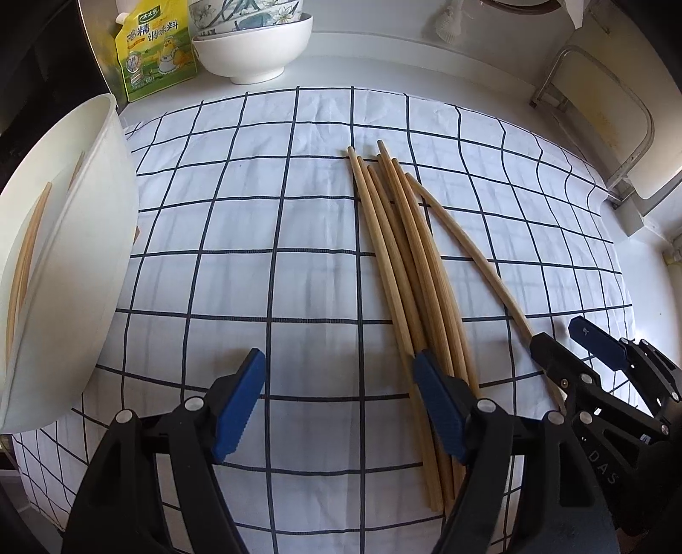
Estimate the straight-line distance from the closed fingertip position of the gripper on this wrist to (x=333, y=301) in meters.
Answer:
0.027

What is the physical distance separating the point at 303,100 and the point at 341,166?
81 millimetres

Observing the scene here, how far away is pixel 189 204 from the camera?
15.3 centimetres

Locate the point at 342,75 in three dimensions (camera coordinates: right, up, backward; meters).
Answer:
(0.003, 0.251, -0.238)

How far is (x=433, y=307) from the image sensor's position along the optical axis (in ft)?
0.420

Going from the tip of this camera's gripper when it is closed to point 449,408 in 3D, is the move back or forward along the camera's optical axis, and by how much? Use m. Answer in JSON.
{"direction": "back", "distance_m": 0.055}

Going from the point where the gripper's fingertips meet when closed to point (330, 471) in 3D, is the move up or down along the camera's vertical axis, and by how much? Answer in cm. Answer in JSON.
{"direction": "down", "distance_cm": 5.7}

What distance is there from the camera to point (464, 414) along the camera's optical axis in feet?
0.229

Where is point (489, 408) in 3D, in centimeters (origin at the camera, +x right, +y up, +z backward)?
(4.9, -4.1, -6.9)

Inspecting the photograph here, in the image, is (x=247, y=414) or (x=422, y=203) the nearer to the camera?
(x=247, y=414)

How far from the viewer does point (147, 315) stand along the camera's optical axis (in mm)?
124

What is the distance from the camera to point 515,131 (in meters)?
0.177

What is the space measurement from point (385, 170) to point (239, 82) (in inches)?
8.67

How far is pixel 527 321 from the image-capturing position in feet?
0.457

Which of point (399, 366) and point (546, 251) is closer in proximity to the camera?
point (399, 366)

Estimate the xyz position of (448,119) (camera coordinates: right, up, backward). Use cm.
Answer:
(9.4, 14.4, -17.9)

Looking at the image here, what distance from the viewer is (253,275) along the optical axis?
0.137m

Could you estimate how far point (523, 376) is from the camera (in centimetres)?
12.6

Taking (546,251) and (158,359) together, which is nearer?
(158,359)

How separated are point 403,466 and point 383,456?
13 millimetres

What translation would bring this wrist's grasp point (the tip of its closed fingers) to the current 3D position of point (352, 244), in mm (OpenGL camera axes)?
(7, 58, -18)

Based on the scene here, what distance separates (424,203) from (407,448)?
0.492 feet

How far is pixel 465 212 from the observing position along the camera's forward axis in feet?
0.541

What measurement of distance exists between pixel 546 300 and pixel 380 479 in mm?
161

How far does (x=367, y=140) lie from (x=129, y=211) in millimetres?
179

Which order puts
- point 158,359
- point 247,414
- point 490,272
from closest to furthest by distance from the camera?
point 247,414 → point 158,359 → point 490,272

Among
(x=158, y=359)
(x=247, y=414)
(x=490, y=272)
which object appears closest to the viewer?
(x=247, y=414)
